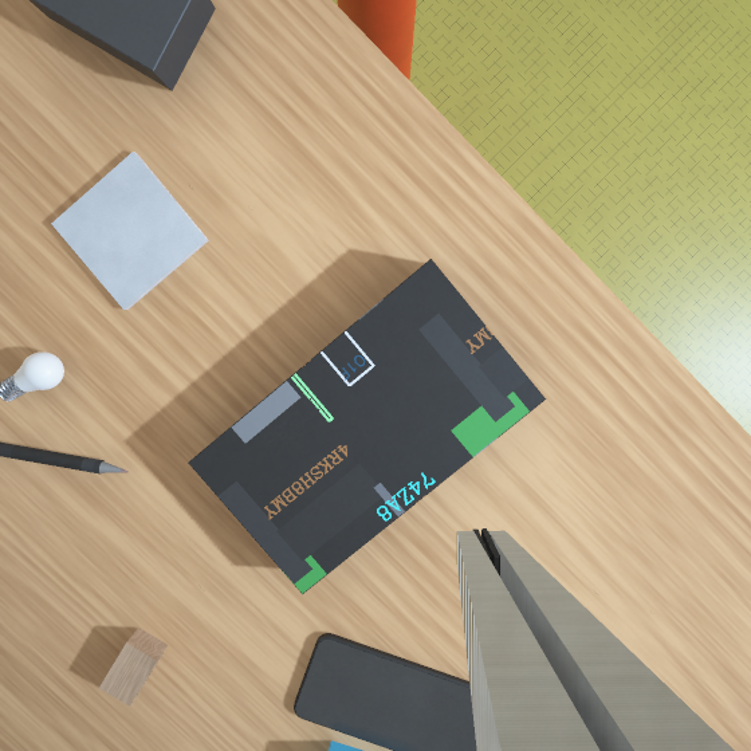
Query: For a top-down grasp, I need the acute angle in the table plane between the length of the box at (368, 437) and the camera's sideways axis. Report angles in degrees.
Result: About 40°
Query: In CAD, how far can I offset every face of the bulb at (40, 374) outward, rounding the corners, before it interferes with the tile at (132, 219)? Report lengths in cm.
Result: About 6.3 cm
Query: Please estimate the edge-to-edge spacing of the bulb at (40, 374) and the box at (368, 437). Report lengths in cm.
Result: About 12.1 cm
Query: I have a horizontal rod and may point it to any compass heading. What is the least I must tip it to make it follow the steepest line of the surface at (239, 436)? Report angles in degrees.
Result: About 0°
